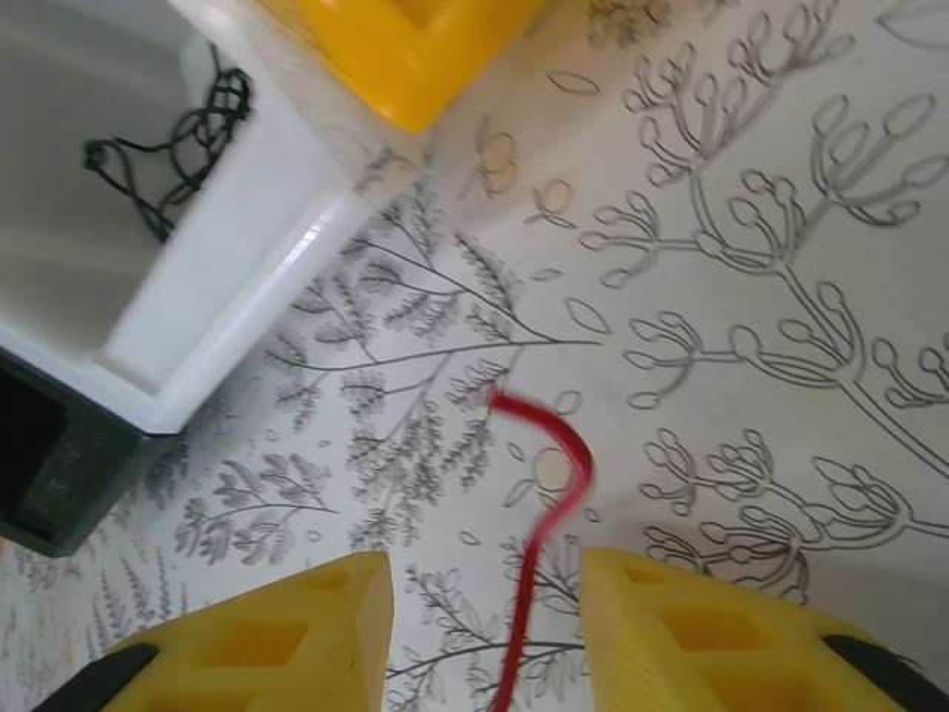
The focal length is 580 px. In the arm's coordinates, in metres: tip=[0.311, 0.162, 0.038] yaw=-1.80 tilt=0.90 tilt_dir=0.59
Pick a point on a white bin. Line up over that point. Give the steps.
White bin: pixel (221, 319)
Spot straight below the gripper: (570, 551)
Gap right in the image ~ -0.070 m
Gap up in the image ~ 0.050 m
Image right, in the arm's axes = (cos(yaw), sin(yaw)) = (cos(-1.80), sin(-1.80)) = (-0.227, -0.974)
Image up, in the arm's axes = (-sin(yaw), cos(yaw)) = (0.974, -0.227)
Move = gap right * image right + gap up * image up = -0.070 * (-0.227, -0.974) + 0.050 * (0.974, -0.227) = (0.065, 0.057) m
Target = tip + move = (0.311, 0.162) + (0.065, 0.057) = (0.376, 0.219) m
Distance to move = sqrt(0.065**2 + 0.057**2) = 0.086 m
Lined up already (within 0.02 m)? 0.086 >= 0.02, so no
